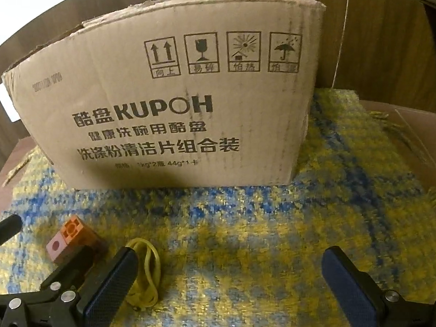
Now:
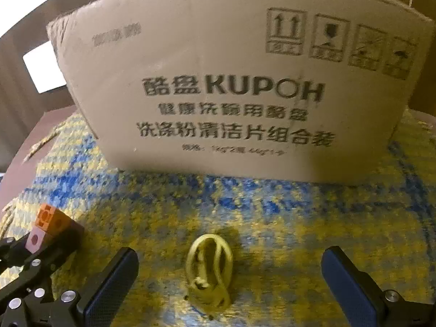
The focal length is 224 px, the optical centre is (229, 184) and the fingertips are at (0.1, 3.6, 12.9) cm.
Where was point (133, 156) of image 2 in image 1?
[82, 177]
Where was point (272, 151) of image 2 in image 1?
[188, 162]
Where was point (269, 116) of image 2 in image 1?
[173, 132]
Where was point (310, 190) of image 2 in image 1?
[235, 194]
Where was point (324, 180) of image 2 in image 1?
[248, 182]
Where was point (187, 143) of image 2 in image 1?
[118, 162]
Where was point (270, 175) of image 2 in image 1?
[195, 183]
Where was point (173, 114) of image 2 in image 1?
[101, 140]
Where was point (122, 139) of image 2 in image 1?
[70, 164]
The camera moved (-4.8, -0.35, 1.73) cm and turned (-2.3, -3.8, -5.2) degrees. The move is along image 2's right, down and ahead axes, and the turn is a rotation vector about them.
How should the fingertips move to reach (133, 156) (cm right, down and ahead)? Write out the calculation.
Match in image 1: (82, 177)
Lens distortion: too large to triangulate
Depth ≈ 17.3 cm
Right of the camera ≈ -8.0 cm
Down from the camera ≈ -2.3 cm
From the fingertips = (right, down, depth) - fingertips = (-8.0, -2.3, 17.3) - (0.1, 3.6, 12.9) = (-8.1, -5.9, 4.4) cm
Between the fingers? no
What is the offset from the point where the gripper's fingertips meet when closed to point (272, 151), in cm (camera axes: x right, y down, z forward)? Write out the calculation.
Match in image 1: (188, 162)
Lens distortion: small
Without the rotation = (188, 162) rotated by (2.3, 3.8, 5.2) degrees = (206, 150)
Parallax in x = 206 - 272 = -66 px
Pixels from centre = 206 - 229 = -23 px
Depth = (focal length · move right - pixels from centre · move ahead) / parallax = (224 · (-4.8) - (-23) · 1.73) / (-66) = (-1075.2 - (-39.79)) / (-66) = -1035.41 / (-66) = 15.7 cm
Right of the camera = (x - centre x) · depth / focal length = (272 - 229) · 15.7 / 224 = 3.0 cm
Down from the camera = (y - centre y) · depth / focal length = (151 - 184) · 15.7 / 224 = -2.3 cm
From the fingertips = (right, down, depth) - fingertips = (3.0, -2.3, 15.7) - (0.1, 3.6, 12.9) = (2.9, -5.9, 2.8) cm
Between the fingers? no
